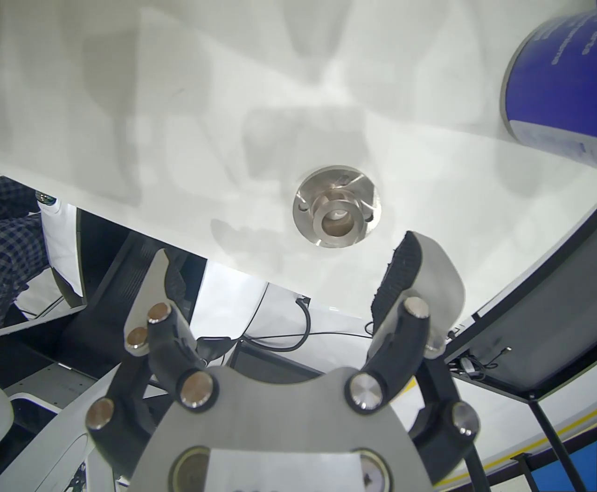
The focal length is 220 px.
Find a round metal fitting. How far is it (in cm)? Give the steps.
Pixel: (336, 205)
Edge pixels: (293, 217), (379, 197)
Span in pixels = sqrt((379 - 293)^2 + (217 - 197)^2) = 88 px
Actual span: about 5.6 cm
Depth = focal length * actual span / span in pixels = 220 * 5.6 / 88 = 14.0 cm
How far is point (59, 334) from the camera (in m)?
0.448
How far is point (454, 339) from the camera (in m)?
0.462
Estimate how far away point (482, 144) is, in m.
0.116
